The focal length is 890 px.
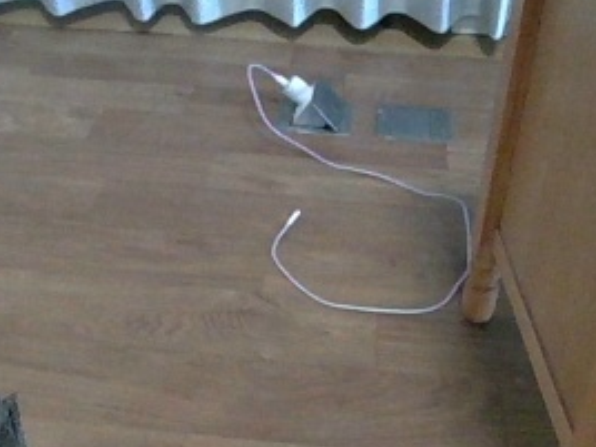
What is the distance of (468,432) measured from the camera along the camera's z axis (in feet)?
2.817

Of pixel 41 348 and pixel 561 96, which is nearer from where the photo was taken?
pixel 561 96

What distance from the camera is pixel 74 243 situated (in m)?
1.107

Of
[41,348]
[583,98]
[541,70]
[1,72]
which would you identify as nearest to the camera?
[583,98]

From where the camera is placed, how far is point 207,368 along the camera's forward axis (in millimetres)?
927

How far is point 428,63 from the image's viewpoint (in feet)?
5.465

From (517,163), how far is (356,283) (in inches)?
11.27

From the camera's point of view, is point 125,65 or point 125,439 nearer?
point 125,439

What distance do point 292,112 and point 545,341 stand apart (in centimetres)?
80.5

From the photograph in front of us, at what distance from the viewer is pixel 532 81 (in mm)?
793

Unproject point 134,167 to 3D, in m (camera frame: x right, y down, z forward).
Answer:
(-0.234, -0.079, 1.276)

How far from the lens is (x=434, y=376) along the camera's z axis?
92.8 cm

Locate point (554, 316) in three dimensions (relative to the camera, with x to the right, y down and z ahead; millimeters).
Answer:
(207, 75, 713)

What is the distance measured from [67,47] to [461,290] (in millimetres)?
937

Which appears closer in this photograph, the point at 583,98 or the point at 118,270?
the point at 583,98

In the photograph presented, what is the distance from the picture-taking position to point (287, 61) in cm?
164.5

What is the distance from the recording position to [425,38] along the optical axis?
5.836ft

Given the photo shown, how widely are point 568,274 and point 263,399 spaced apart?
352 mm

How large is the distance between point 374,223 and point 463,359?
11.14 inches

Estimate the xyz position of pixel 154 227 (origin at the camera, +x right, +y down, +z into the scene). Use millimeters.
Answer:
(-185, 6, 1147)

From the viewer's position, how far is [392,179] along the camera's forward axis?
128.8 cm

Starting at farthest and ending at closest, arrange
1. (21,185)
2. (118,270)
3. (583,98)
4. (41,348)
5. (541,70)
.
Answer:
(21,185)
(118,270)
(41,348)
(541,70)
(583,98)

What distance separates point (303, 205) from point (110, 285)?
0.998 ft
